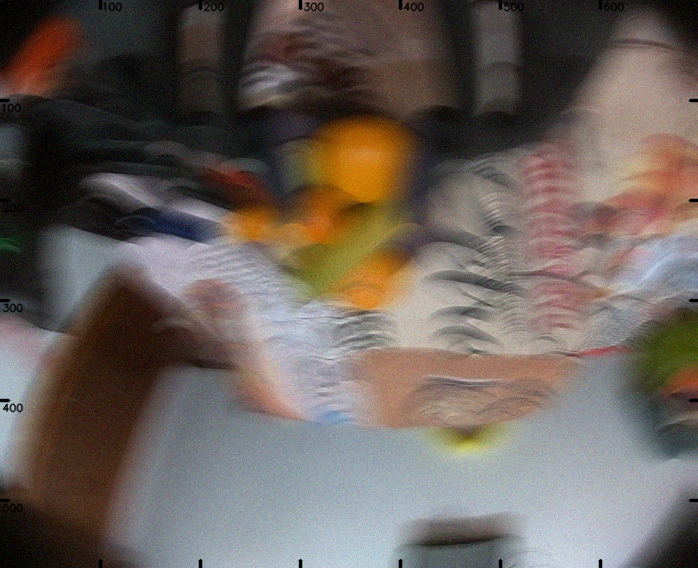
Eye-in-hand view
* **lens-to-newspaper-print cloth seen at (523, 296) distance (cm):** 25.8
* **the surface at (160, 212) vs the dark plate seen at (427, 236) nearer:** surface at (160, 212)
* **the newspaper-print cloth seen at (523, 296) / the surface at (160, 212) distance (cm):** 35.4
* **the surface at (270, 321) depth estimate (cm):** 34.7
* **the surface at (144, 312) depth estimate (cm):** 157.4
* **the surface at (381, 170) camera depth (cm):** 14.8
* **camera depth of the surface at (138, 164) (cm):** 8.8
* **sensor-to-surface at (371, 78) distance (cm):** 14.8
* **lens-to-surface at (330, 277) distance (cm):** 18.1
